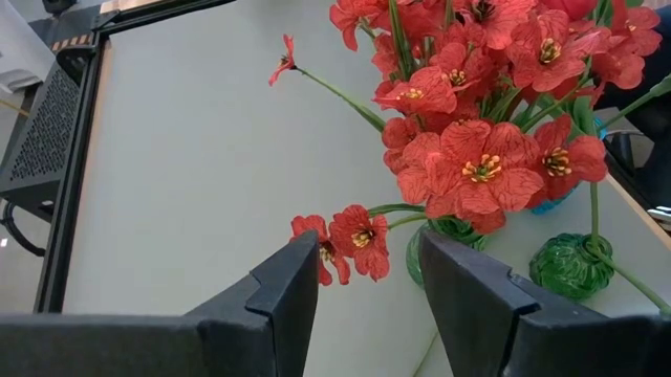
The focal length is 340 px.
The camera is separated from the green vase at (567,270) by 0.327 metres.
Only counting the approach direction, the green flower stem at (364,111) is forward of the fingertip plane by 0.137 metres.
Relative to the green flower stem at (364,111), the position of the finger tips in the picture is lower.
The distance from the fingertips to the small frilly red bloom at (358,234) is 0.027 metres.
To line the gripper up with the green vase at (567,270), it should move 0.212 metres right and 0.128 metres down.
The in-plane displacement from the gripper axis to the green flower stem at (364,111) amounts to 0.007 metres right and 0.028 metres up.
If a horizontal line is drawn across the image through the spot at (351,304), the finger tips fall above it.
